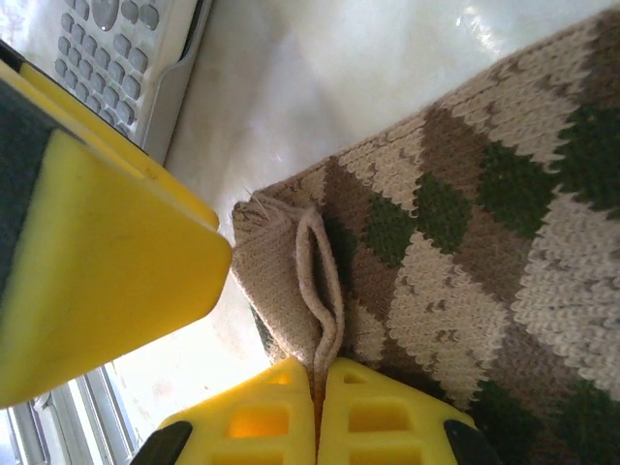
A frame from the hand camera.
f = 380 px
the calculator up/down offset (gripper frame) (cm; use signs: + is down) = -7.1
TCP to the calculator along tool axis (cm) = 7.5
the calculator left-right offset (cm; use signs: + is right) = -6.3
